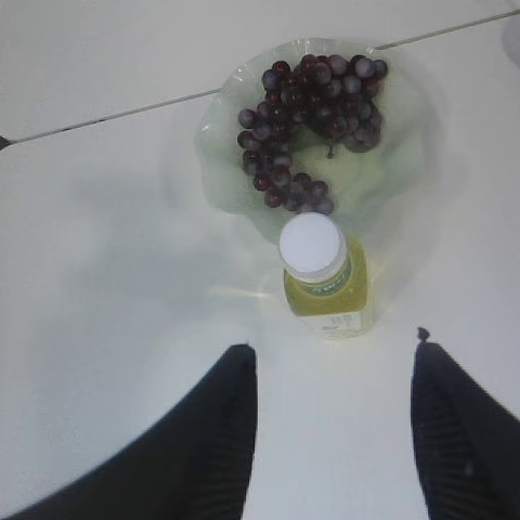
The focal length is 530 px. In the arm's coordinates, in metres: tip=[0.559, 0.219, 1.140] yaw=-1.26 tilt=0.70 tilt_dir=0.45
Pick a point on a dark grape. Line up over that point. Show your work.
Dark grape: pixel (247, 116)
Spot straight below the gripper: (375, 413)
Offset right in the picture ≈ -0.116 m
Offset up in the picture ≈ 0.273 m
Picture right, in the arm's axes = (cos(yaw), sin(yaw)) = (cos(-1.26), sin(-1.26)) = (0.306, -0.952)
Picture up, in the arm's axes = (-sin(yaw), cos(yaw)) = (0.952, 0.306)
Move = offset right · picture right + offset up · picture up = -0.116 · (0.306, -0.952) + 0.273 · (0.952, 0.306) = (0.224, 0.194) m
Goal = tip + move = (0.559, 0.219) + (0.224, 0.194) = (0.783, 0.413) m
Distance to move = √(0.224² + 0.194²) = 0.296 m
Lined up before the move (within 0.02 m)? 0.296 ≥ 0.02, so no
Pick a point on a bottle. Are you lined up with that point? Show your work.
Bottle: pixel (326, 276)
Spot straight below the gripper: (375, 413)
Offset right in the picture ≈ -0.023 m
Offset up in the picture ≈ 0.075 m
Picture right, in the arm's axes = (cos(yaw), sin(yaw)) = (cos(-1.26), sin(-1.26)) = (0.306, -0.952)
Picture up, in the arm's axes = (-sin(yaw), cos(yaw)) = (0.952, 0.306)
Move = offset right · picture right + offset up · picture up = -0.023 · (0.306, -0.952) + 0.075 · (0.952, 0.306) = (0.064, 0.045) m
Goal = tip + move = (0.559, 0.219) + (0.064, 0.045) = (0.623, 0.264) m
Distance to move = √(0.064² + 0.045²) = 0.078 m
Lined up (within 0.02 m)? 0.078 ≥ 0.02, so no
